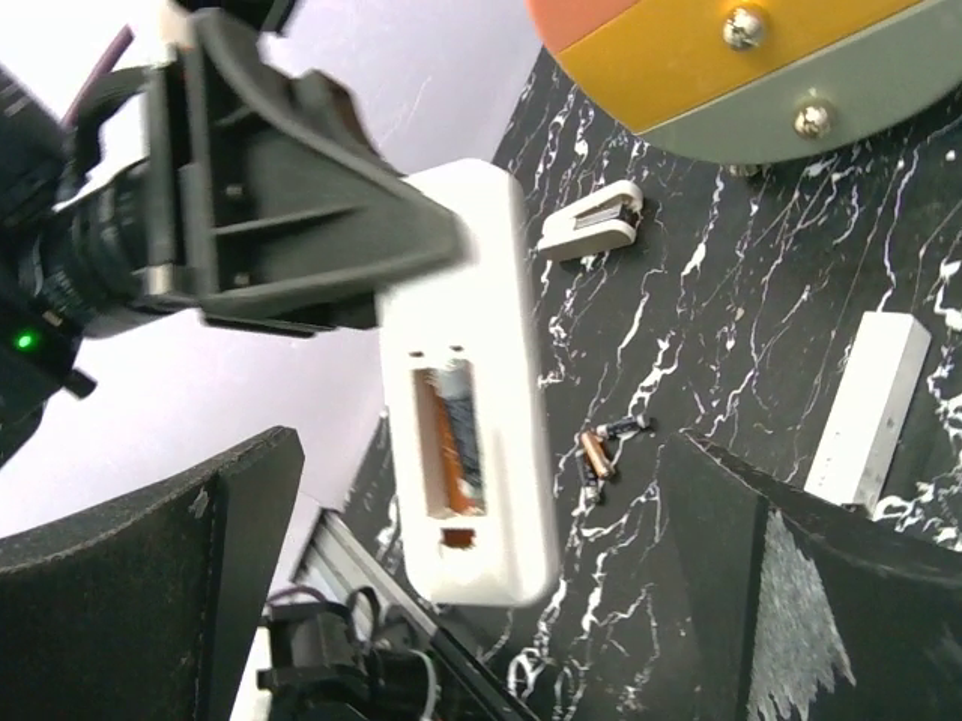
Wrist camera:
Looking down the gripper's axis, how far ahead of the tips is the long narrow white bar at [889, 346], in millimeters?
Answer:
132mm
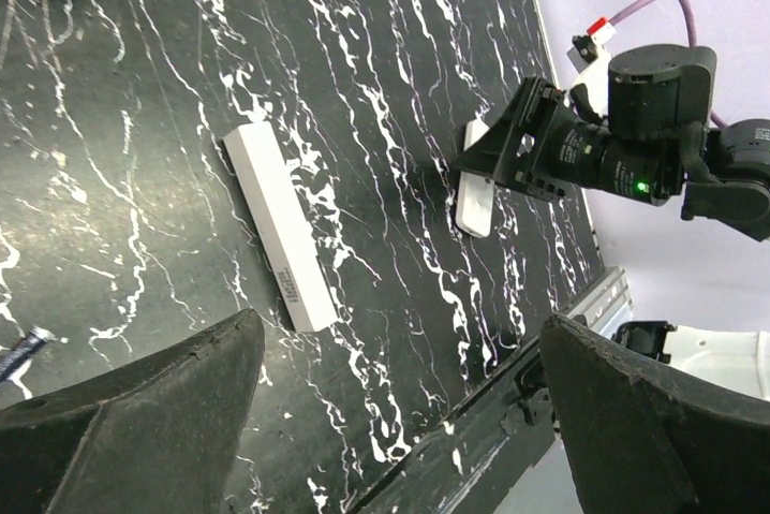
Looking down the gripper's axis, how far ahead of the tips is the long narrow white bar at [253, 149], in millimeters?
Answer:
177mm
